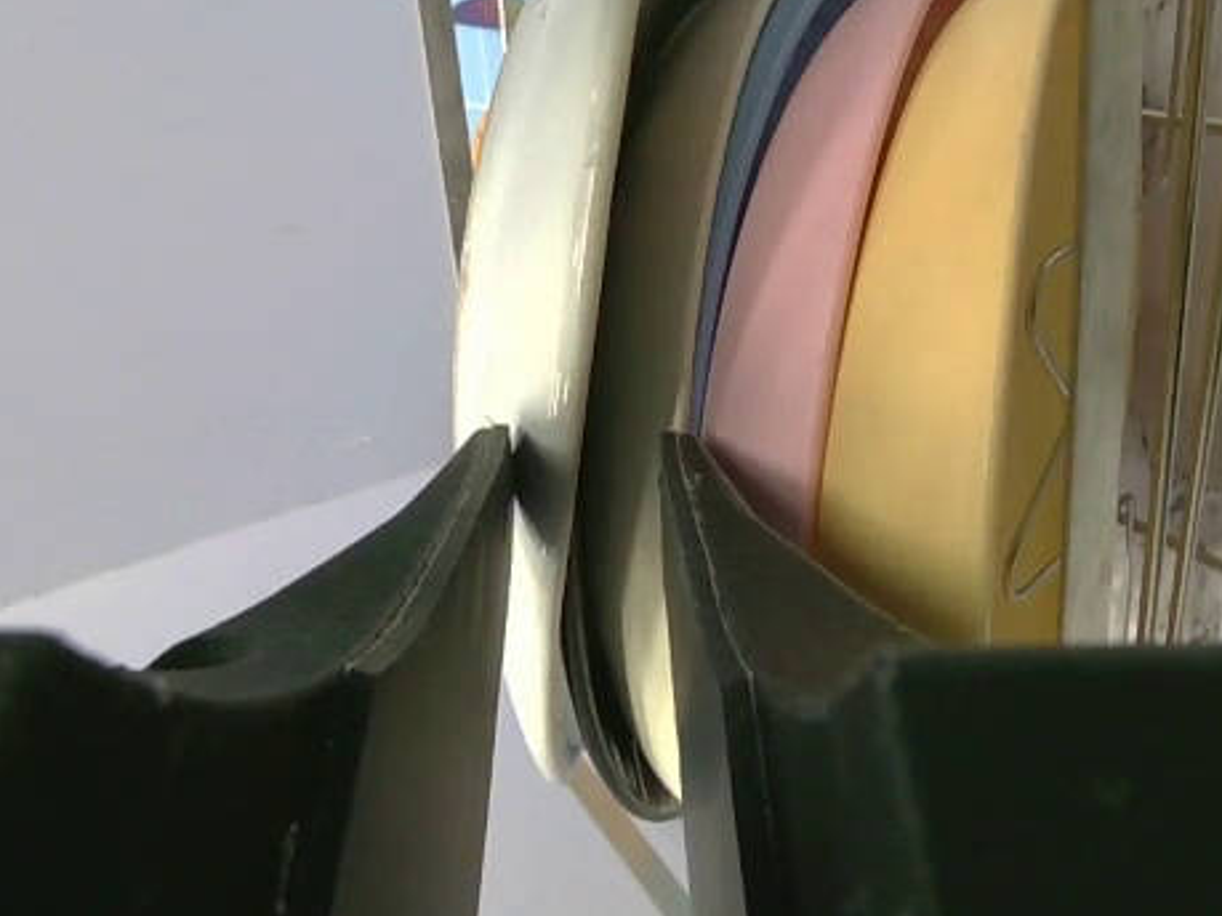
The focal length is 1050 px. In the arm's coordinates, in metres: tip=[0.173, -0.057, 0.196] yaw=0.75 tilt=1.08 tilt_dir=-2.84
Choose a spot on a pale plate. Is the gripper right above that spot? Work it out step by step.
Pale plate: pixel (533, 254)
Where the gripper would land: (635, 439)
Gap right in the image ≈ -0.014 m
Gap up in the image ≈ 0.026 m
Image right, in the arm's axes = (cos(yaw), sin(yaw)) = (cos(0.75), sin(0.75)) = (0.732, 0.682)
Image up, in the arm's axes = (-sin(yaw), cos(yaw)) = (-0.682, 0.732)
Move = gap right × image right + gap up × image up = -0.014 × (0.732, 0.682) + 0.026 × (-0.682, 0.732) = (-0.028, 0.009) m
Target = tip + move = (0.173, -0.057) + (-0.028, 0.009) = (0.145, -0.048) m
Length of the move = √((-0.028)² + 0.009²) = 0.029 m
Lined up (within 0.02 m)? 0.029 ≥ 0.02, so no
